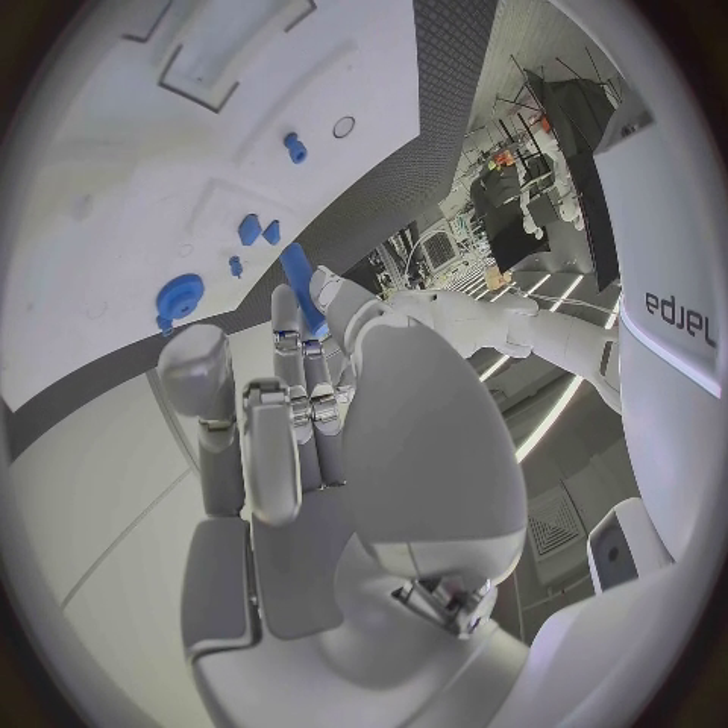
1. what is distance of the gear located at 181,298 to the camera
around 0.179 m
2. Depth to the point at 234,203, please.
around 0.147 m
3. What is the depth value of the point at 247,178?
around 0.132 m
4. depth of the point at 484,320 relative to the point at 185,285, how much more
around 0.197 m
5. Distance of the point at 445,304 from the lens?
around 0.375 m
6. Which is closest to the camera between the point at 194,442 and the point at 193,234?
the point at 193,234
7. How far is the gear located at 181,298 away from the point at 445,304?
around 0.424 m
8. Please compute the straight-line distance between the point at 193,234 and the point at 185,285.
around 0.061 m
